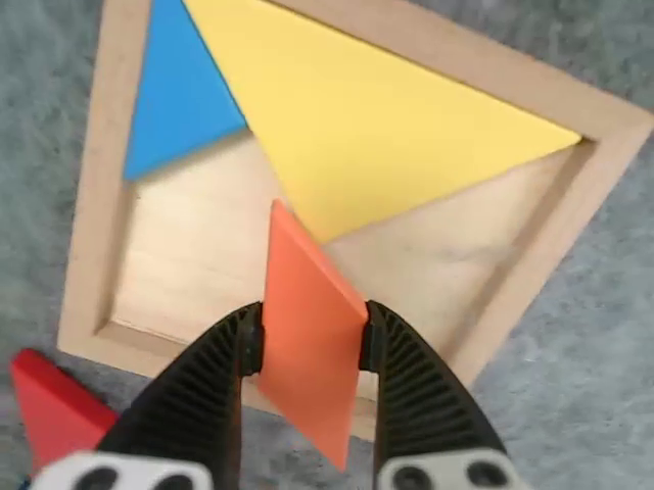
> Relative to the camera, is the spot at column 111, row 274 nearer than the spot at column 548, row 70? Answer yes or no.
No.
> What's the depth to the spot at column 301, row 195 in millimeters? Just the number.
118
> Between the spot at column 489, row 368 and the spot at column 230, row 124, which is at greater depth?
spot at column 489, row 368
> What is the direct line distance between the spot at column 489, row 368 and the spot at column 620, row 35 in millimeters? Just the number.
104
